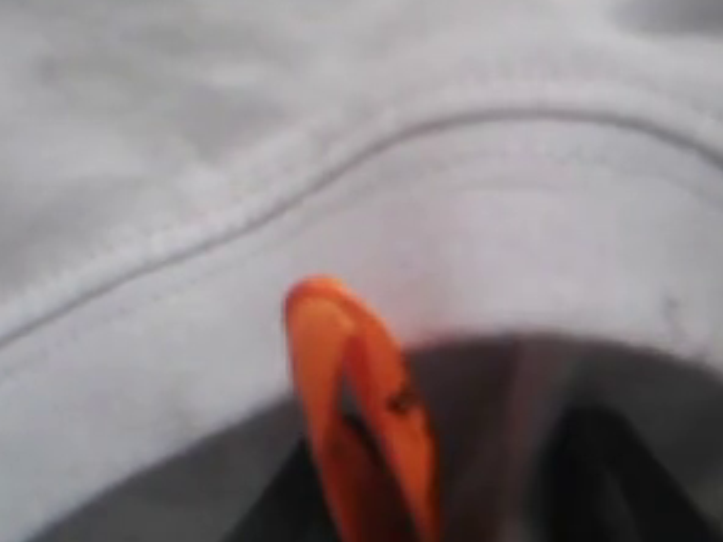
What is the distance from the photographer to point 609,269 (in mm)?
103

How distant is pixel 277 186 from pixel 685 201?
0.037 metres

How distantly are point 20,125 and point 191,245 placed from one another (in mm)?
19

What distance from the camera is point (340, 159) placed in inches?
4.31

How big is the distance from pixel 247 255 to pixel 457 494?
0.095 feet

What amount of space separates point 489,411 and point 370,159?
25 millimetres

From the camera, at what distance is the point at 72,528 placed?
0.121 metres

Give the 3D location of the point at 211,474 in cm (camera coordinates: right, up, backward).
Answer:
(-1.4, -1.9, -11.8)

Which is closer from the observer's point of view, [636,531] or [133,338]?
[636,531]

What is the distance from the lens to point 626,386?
0.107 m

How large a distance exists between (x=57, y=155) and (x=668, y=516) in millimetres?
63

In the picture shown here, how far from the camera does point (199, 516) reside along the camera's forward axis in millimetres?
120

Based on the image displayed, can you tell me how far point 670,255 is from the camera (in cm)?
10.3

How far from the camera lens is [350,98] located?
0.358ft

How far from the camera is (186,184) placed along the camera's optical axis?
11.3 centimetres

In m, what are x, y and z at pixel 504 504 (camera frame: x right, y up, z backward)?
(0.013, -0.021, -0.110)

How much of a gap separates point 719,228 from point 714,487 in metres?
0.025

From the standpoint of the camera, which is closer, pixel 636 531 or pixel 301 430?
pixel 636 531

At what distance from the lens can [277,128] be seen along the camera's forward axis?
111mm

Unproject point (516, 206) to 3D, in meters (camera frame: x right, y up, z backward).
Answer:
(0.013, 0.006, -0.104)
